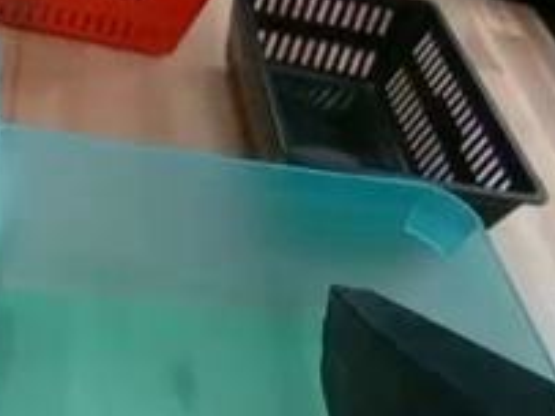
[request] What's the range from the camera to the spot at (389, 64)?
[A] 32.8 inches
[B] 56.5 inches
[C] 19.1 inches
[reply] C
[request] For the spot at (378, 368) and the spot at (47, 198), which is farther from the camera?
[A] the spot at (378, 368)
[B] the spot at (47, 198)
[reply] B
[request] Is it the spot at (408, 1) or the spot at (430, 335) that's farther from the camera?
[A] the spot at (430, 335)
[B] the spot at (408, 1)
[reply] B
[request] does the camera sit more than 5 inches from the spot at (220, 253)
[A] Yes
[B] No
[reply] A
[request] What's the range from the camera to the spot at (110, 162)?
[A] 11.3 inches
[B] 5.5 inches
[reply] A
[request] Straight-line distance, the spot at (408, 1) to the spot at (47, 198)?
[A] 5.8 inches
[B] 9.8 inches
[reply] B
